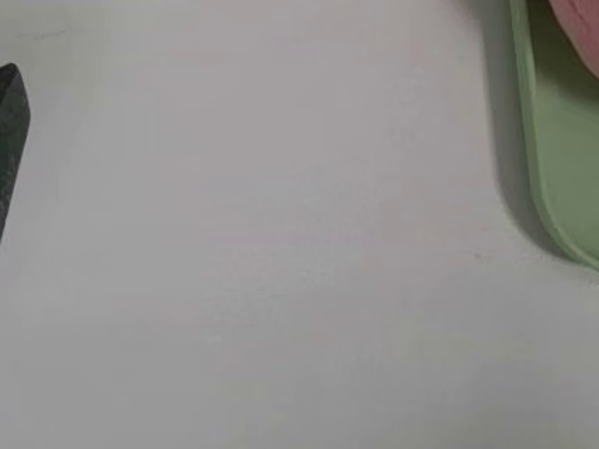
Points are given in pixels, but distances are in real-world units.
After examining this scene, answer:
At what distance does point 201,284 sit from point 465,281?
86 mm

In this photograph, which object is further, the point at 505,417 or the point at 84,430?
the point at 505,417

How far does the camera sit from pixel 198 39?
280mm

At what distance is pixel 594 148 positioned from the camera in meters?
0.306

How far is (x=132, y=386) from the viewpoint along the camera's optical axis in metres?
0.276

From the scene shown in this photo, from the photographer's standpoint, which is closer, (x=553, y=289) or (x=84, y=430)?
(x=84, y=430)

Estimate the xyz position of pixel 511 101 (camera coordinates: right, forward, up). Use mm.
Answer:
(71, 303, 42)

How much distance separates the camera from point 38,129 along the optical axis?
270mm

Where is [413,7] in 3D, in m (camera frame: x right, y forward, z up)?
(0.038, 0.295, 0.072)

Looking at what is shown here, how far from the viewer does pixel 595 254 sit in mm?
307

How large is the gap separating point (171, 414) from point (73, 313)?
42 mm

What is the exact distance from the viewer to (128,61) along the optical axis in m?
0.275

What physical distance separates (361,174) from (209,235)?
0.052 metres

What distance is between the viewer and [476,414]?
300 millimetres

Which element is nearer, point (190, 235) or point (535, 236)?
point (190, 235)

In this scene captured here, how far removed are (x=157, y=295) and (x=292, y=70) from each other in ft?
0.268

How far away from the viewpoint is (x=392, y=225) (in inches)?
11.56

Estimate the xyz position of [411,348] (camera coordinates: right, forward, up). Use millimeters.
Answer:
(36, 295, -39)

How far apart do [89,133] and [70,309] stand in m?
0.053

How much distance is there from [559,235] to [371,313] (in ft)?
0.216

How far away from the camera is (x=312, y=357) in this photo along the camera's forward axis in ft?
0.946
